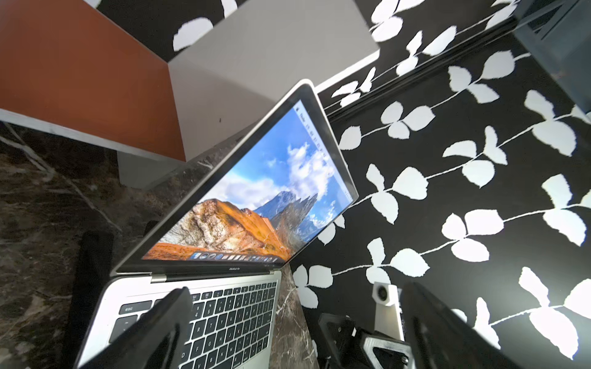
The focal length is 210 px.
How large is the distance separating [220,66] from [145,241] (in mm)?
203

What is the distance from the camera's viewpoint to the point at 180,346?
0.086 metres

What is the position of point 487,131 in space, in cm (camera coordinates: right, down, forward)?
(60.9, -13.8, 63.9)

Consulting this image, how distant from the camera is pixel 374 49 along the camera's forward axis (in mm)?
193

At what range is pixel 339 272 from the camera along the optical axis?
0.720m

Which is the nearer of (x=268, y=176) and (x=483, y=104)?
(x=268, y=176)

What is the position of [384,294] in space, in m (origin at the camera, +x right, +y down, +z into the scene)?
(0.153, 0.176, 0.336)

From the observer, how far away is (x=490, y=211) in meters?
0.602

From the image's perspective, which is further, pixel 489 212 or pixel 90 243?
pixel 489 212

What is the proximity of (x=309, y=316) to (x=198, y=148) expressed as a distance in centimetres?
70.9

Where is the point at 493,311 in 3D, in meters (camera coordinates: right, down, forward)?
(0.553, 0.338, 0.562)

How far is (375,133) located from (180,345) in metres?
0.797

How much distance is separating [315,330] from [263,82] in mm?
773

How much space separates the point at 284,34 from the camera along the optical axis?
231 mm

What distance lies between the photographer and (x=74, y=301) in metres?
0.205

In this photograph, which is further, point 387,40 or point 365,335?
point 387,40

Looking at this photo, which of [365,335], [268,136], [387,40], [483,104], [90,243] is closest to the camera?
[268,136]

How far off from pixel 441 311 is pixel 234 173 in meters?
0.143

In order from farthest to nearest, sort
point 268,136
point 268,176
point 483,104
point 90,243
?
point 483,104, point 90,243, point 268,176, point 268,136

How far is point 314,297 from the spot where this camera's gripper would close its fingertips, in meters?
0.732

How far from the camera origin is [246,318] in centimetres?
31.2

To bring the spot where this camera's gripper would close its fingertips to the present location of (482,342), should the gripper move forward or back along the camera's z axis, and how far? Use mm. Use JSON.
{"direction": "back", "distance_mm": 34}

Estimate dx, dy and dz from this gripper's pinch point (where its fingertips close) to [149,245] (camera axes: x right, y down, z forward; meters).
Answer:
(-0.112, -0.001, 0.070)

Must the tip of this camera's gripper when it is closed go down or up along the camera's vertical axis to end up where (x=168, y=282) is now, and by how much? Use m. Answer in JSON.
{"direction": "down", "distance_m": 0.044}

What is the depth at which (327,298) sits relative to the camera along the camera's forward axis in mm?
720

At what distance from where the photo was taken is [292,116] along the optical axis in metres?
0.160

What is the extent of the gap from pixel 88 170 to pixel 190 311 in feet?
0.914
